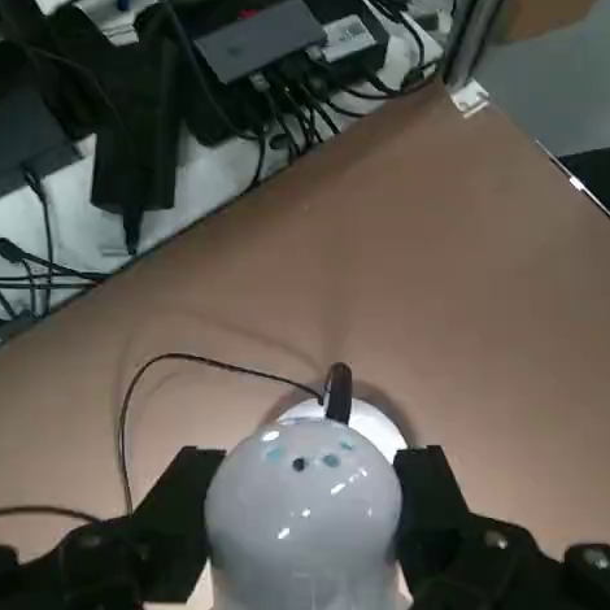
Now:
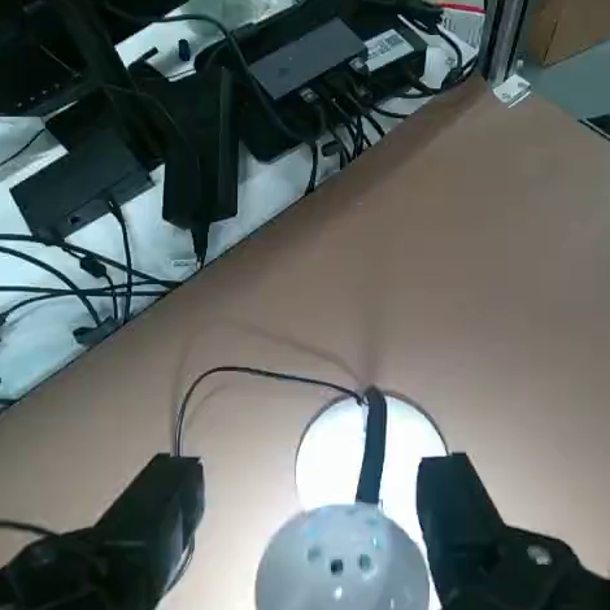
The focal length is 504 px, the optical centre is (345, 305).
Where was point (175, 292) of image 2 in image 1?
[102, 287]
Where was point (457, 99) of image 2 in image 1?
[415, 103]
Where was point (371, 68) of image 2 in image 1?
[329, 58]
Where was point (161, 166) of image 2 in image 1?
[91, 138]
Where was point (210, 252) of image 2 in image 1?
[145, 244]
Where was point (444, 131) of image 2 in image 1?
[398, 135]
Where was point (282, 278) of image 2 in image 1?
[218, 281]
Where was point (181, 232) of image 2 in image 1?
[111, 218]
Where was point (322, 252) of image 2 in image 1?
[262, 256]
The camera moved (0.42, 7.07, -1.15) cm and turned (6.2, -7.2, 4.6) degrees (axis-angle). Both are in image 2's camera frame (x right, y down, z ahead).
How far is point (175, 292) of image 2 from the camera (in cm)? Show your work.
Match in image 1: (102, 287)
Lens distortion: small
Without the rotation = (102, 287) rotated by (-6.2, 7.2, -4.6) degrees = (177, 357)
Disparity in y = 357 - 292 = 65 px
Pixels from centre = 357 - 305 = 52 px
Depth = (focal length * move down - pixels from centre * move ahead) / disparity = (504 * 7.07 - 52 * (-1.15)) / 65 = (3563.28 - (-59.8)) / 65 = 3623.08 / 65 = 55.7 cm
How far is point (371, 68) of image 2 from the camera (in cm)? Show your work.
Match in image 1: (329, 58)
Lens distortion: small
Without the rotation = (329, 58) rotated by (-6.2, 7.2, -4.6) degrees = (375, 122)
Disparity in y = 122 - 68 = 54 px
Pixels from centre = 122 - 305 = -183 px
Depth = (focal length * move down - pixels from centre * move ahead) / disparity = (504 * 7.07 - (-183) * (-1.15)) / 54 = (3563.28 - 210.45) / 54 = 3352.83 / 54 = 62.1 cm
